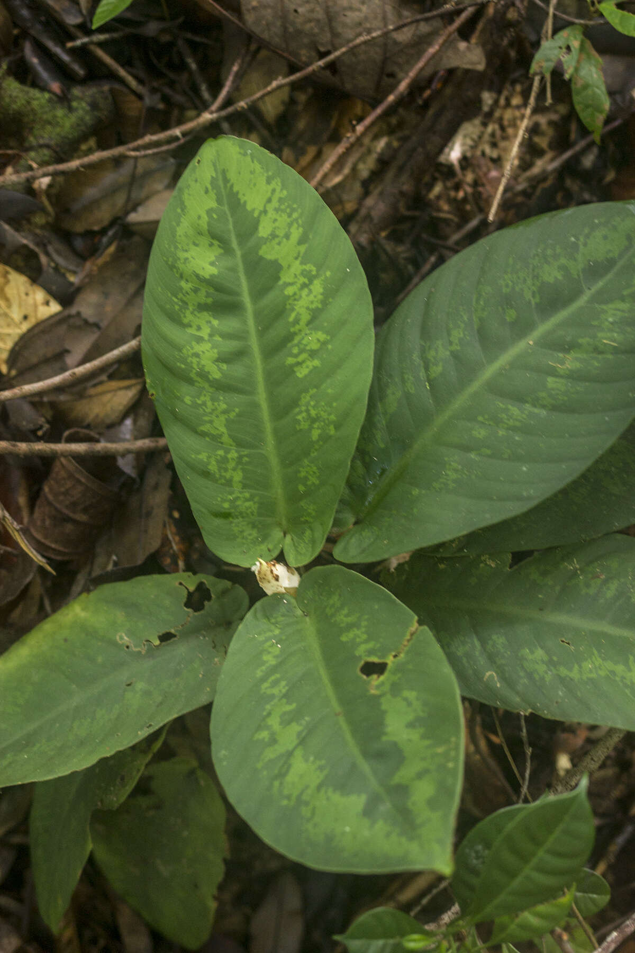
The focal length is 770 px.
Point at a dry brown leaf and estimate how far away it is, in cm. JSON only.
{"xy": [99, 404], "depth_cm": 33.8}
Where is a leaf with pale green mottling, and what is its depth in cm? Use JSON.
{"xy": [256, 351], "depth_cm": 24.1}
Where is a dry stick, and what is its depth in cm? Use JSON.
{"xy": [389, 98], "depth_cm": 31.2}
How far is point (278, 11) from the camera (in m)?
0.320
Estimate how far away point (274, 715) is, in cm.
21.7
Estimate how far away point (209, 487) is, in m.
0.252
